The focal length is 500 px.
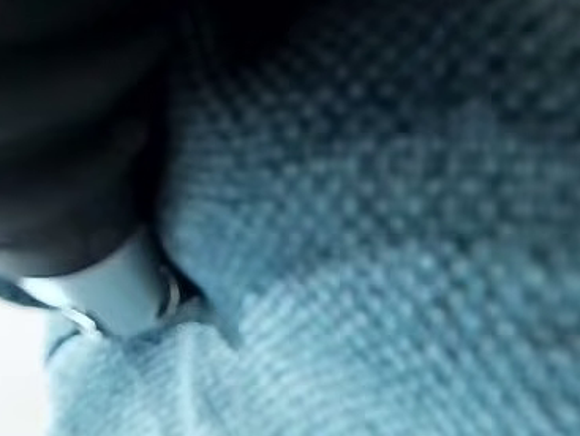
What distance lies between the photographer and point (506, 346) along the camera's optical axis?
56 mm

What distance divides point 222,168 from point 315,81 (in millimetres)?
17

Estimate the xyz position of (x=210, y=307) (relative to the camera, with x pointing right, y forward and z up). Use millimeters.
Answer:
(-13, 83, -15)

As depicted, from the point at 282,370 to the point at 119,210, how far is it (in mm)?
34

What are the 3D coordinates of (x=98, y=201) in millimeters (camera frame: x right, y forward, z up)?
(-28, 71, 2)

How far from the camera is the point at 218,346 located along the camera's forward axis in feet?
0.267

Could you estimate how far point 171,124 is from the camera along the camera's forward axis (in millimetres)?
70

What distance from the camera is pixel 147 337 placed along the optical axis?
0.093 m

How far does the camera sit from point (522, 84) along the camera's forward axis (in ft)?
0.181

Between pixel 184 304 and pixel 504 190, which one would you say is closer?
pixel 504 190

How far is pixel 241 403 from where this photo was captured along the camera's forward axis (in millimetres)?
78

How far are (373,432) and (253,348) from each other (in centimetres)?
2.1

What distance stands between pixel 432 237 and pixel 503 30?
2.3cm

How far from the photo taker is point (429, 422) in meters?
0.062

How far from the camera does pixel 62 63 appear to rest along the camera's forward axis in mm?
56

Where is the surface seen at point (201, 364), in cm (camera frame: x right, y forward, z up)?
(-1.5, 8.5, -2.5)

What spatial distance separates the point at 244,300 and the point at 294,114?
28 millimetres

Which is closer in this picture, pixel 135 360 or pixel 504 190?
pixel 504 190

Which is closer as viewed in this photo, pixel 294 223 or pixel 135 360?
pixel 294 223

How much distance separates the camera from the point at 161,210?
0.077m
